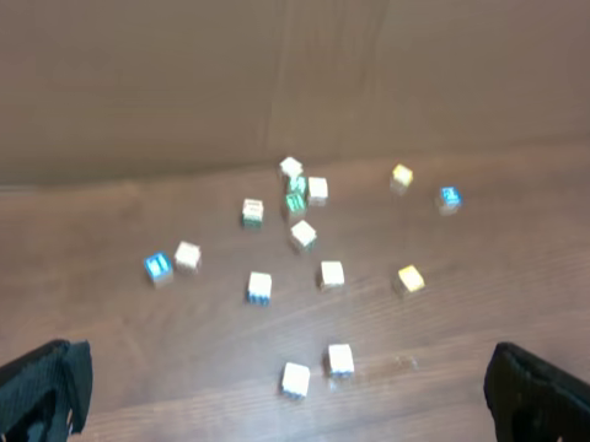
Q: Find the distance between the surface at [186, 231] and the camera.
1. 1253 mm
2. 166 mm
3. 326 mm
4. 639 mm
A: 4
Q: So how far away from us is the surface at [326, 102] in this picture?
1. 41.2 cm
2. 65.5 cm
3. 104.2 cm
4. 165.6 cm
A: 2
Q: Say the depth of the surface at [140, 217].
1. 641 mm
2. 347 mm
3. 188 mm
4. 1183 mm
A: 1
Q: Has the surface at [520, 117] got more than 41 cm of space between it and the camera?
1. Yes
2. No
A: 1
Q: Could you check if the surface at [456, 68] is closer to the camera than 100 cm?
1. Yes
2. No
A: 1
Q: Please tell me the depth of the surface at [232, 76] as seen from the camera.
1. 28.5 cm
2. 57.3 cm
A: 2
